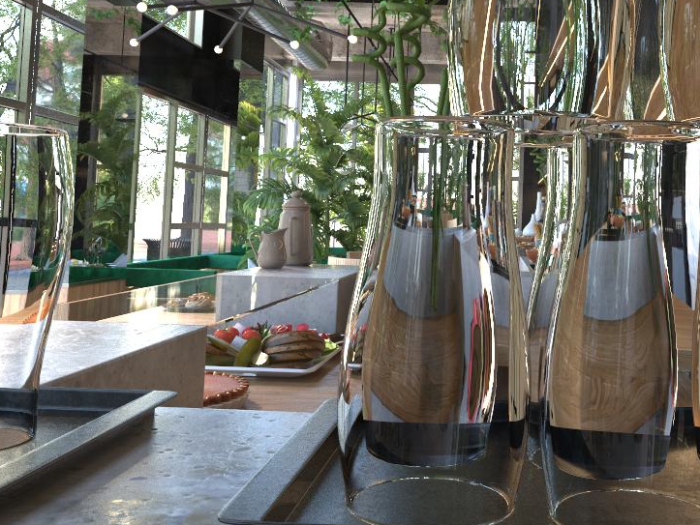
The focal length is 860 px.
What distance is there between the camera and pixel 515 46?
417 mm

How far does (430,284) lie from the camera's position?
43 cm

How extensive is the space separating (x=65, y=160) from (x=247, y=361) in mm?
1137

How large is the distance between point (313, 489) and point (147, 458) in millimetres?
128

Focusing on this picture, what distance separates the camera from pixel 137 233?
9.34 meters

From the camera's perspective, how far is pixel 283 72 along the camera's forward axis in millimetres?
14402

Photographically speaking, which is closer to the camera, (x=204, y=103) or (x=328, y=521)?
(x=328, y=521)

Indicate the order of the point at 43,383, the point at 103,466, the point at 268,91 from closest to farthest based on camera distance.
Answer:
the point at 103,466, the point at 43,383, the point at 268,91

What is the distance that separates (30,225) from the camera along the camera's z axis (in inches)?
22.9

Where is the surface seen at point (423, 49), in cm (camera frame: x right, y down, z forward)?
(117, -347, 1380)

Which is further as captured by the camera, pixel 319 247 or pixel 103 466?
pixel 319 247

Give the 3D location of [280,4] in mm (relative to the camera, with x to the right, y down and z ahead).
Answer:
(-813, -2970, 9884)

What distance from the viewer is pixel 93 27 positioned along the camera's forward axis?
7074 mm

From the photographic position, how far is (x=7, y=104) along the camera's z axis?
673 cm

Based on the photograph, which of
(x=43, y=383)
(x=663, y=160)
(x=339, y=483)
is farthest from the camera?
(x=43, y=383)

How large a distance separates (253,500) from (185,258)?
32.4 ft

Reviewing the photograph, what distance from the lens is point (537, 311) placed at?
543mm

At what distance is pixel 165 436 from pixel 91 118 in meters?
6.93

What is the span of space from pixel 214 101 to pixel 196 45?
3.09 ft

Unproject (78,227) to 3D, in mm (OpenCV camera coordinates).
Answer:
(-2084, -292, 7134)

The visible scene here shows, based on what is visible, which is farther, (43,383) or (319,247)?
(319,247)

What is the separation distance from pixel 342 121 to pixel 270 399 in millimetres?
10415

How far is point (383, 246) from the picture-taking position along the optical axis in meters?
0.45
